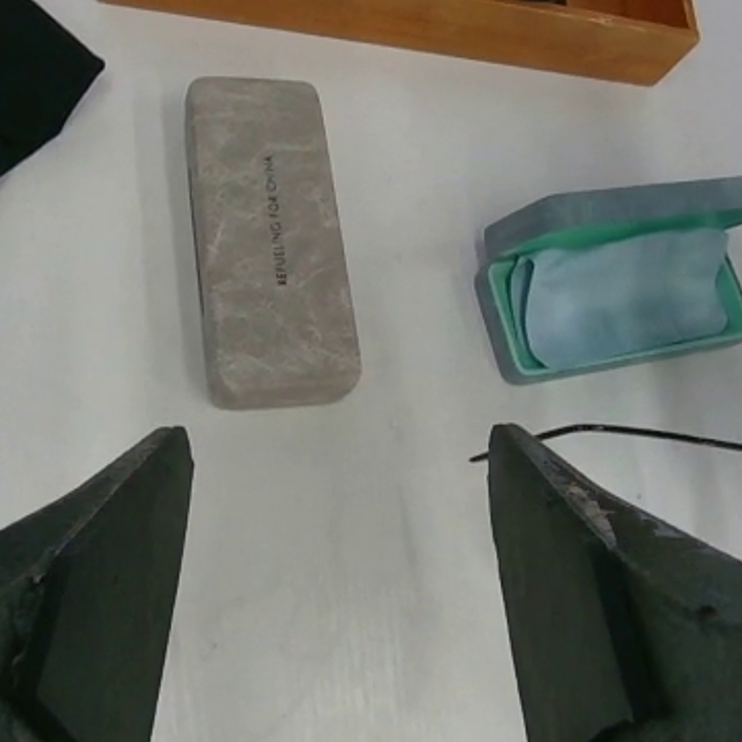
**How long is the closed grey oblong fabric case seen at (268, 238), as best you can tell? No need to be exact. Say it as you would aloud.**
one hundred sixty-two millimetres

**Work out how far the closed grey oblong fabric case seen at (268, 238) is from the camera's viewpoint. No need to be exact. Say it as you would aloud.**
three hundred sixty-nine millimetres

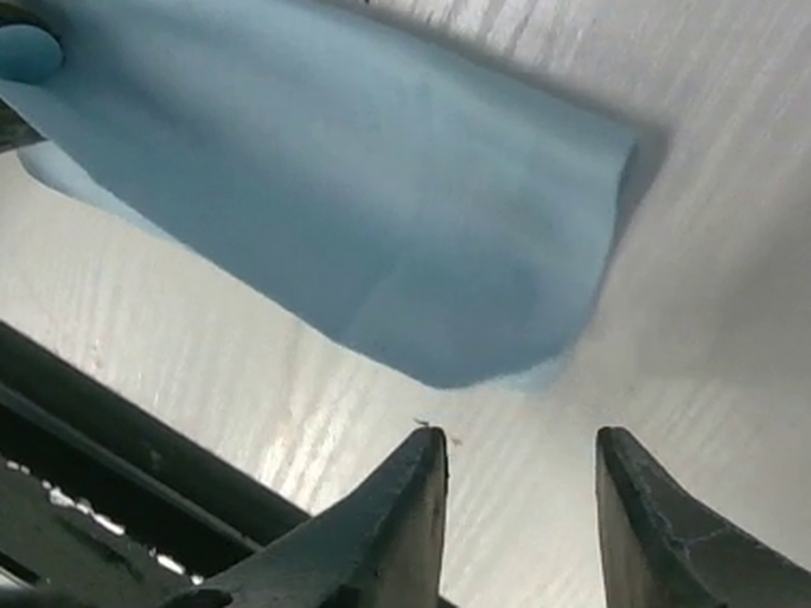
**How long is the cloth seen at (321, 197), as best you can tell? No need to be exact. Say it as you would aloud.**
one hundred twenty-six millimetres

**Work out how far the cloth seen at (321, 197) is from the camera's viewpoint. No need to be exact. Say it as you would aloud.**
one hundred seventy millimetres

